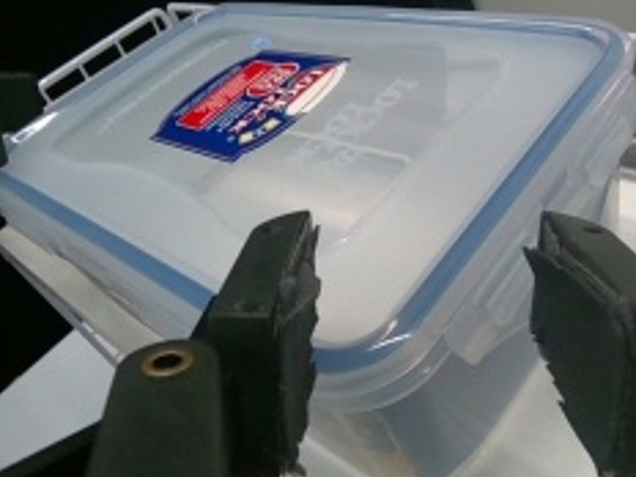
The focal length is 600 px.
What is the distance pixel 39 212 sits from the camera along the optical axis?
0.619ft

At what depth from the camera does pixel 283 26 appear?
23.0cm

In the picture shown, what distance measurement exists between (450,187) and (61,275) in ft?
0.71

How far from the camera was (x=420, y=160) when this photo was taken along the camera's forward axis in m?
0.13

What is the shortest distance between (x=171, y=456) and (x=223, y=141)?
139mm

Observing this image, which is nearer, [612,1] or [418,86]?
[418,86]

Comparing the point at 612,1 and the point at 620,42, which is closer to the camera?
the point at 620,42

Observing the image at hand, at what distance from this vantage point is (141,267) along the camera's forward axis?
14.6 centimetres

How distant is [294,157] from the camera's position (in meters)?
0.16

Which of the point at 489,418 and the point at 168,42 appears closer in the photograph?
the point at 489,418

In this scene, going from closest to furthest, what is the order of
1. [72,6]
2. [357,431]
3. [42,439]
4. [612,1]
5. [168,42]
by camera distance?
[357,431] < [168,42] < [42,439] < [72,6] < [612,1]

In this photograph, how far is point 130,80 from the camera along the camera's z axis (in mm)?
242

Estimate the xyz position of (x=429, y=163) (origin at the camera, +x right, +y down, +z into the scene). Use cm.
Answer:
(2.5, -1.7, 12.9)

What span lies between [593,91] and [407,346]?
7.5cm

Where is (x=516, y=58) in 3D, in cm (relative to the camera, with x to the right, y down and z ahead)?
(5.4, -4.9, 15.7)

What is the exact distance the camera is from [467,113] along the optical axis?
0.468ft

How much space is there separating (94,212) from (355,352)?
113mm

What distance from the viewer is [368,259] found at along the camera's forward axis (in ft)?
0.35

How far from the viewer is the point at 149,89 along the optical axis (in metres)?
0.23

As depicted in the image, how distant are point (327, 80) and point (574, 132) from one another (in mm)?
89

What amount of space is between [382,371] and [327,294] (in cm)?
1.8

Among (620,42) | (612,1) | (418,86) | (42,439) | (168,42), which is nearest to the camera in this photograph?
(620,42)

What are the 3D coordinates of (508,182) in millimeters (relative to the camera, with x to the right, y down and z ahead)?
(36, -11, 109)
